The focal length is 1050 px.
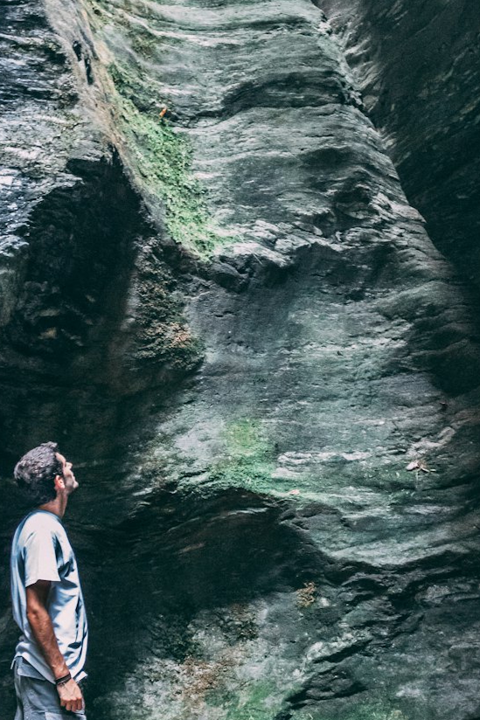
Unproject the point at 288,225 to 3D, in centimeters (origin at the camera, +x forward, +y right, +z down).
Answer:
(784, 37, -101)

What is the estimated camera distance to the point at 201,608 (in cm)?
657

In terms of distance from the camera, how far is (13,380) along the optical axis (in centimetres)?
647

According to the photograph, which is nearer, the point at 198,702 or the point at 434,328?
the point at 198,702

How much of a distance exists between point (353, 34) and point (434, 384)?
396cm

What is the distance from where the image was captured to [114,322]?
6.88 m

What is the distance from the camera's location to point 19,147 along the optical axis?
6.41m

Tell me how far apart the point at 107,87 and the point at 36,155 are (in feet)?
4.57

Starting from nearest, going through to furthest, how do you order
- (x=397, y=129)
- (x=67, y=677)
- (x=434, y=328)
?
(x=67, y=677) < (x=434, y=328) < (x=397, y=129)

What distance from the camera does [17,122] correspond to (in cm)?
651

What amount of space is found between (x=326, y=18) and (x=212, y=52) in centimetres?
167

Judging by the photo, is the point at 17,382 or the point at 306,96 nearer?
the point at 17,382

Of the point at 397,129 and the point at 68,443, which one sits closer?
the point at 68,443

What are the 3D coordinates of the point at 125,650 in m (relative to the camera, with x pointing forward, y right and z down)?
(6.47, -0.70, 1.78)

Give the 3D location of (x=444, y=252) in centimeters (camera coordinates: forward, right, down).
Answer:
(802, 157, -82)

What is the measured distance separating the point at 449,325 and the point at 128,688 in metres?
3.27

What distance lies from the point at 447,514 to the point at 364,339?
4.71ft

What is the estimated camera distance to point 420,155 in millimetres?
8457

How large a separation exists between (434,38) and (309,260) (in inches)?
92.1

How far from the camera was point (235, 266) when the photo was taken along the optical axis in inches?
293

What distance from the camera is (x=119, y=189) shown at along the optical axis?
22.2ft

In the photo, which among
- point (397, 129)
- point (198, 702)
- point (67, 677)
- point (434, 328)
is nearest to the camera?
point (67, 677)

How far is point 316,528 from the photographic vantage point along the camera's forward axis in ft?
21.8
